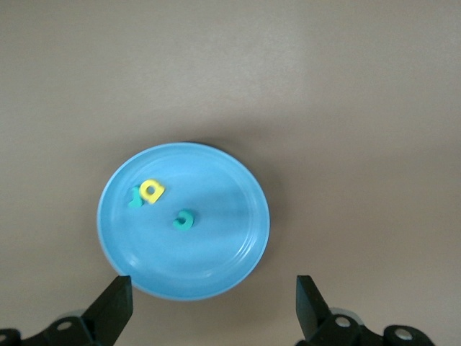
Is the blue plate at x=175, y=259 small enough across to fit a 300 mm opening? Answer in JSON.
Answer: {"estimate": true}
